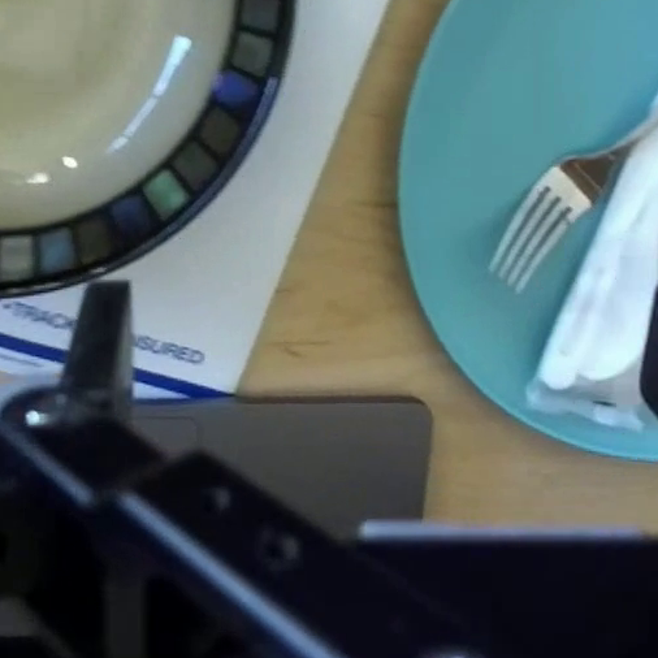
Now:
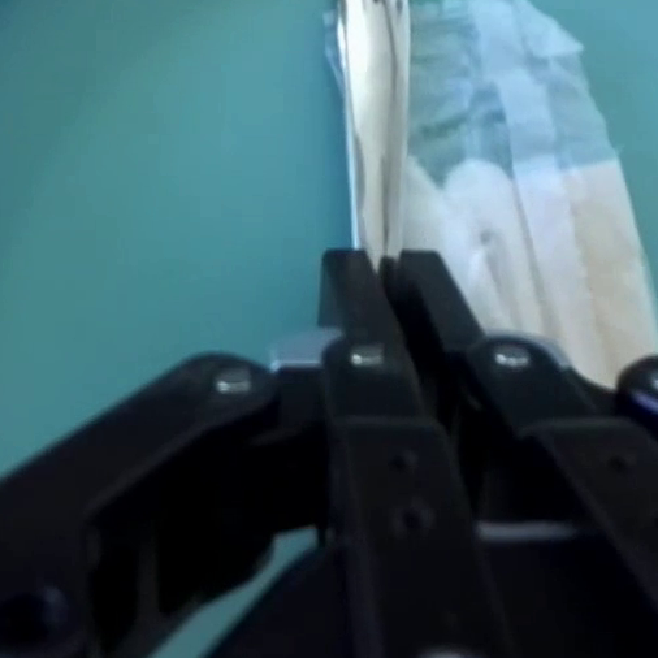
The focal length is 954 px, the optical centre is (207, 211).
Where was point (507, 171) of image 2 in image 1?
out of view
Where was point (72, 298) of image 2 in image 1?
[537, 45]
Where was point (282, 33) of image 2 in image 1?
out of view
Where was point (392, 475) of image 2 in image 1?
on the gripper
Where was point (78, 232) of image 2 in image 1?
[548, 14]
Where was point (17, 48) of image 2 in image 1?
out of view
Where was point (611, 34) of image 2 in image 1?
out of view
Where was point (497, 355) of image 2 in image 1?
on the gripper
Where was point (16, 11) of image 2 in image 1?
out of view
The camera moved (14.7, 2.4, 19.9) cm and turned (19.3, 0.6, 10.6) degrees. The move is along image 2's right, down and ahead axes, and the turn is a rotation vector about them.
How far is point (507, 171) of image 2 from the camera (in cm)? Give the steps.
In image 1: out of view, so can't triangulate
Estimated depth: about 18.1 cm
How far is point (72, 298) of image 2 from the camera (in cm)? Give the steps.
In image 1: (537, 45)
Lens distortion: small
Corrected for the turn = (537, 45) rotated by (-19.3, -0.6, -10.6) degrees = (516, 311)
Parallax in x = 516 - 72 = 444 px
Pixels from centre = 516 - 207 = 309 px
Depth = (focal length * move right - pixels from centre * move ahead) / parallax = (954 * 14.7 - 309 * 19.9) / 444 = (14023.8 - 6149.1) / 444 = 7874.7 / 444 = 17.7 cm
